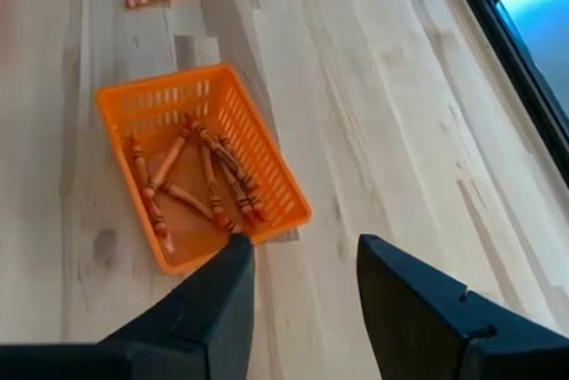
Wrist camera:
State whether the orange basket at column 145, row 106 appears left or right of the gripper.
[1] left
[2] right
[1] left
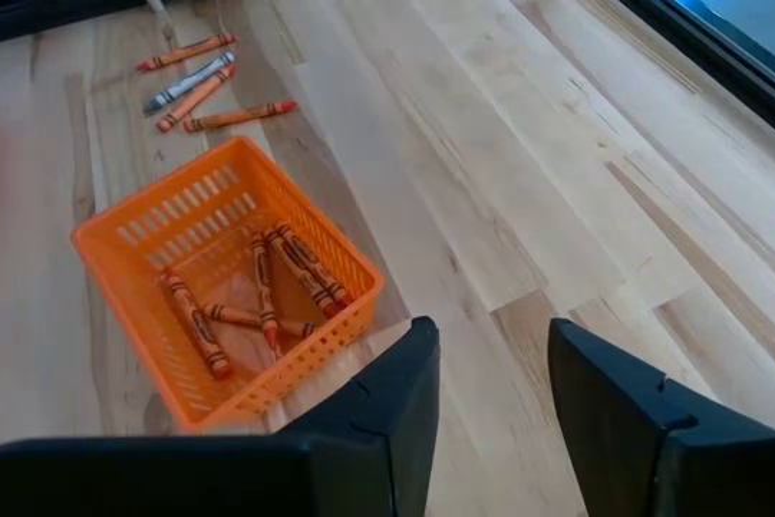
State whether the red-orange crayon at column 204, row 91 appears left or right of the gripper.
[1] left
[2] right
[1] left
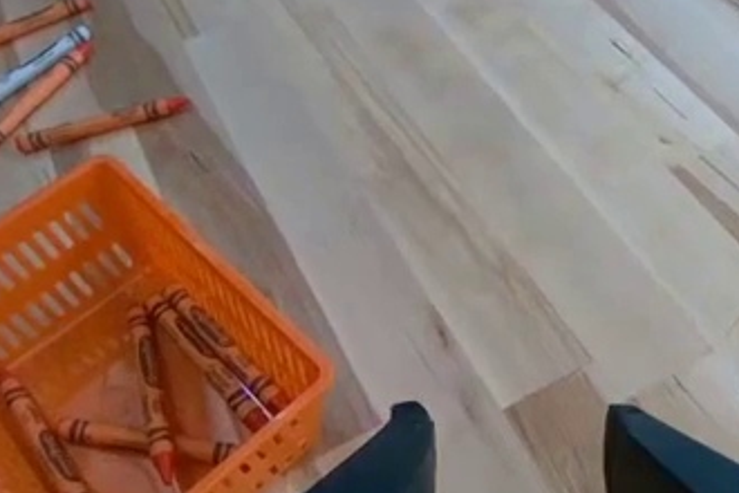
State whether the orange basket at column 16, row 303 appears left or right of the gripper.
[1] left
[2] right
[1] left
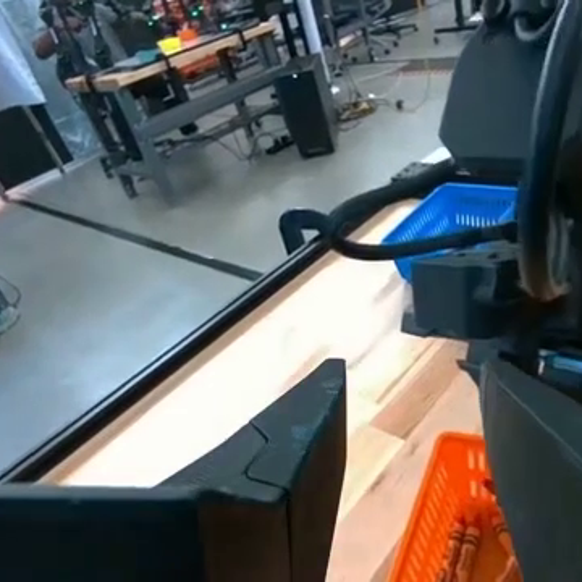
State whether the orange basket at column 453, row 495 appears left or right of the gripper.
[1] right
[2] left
[1] right
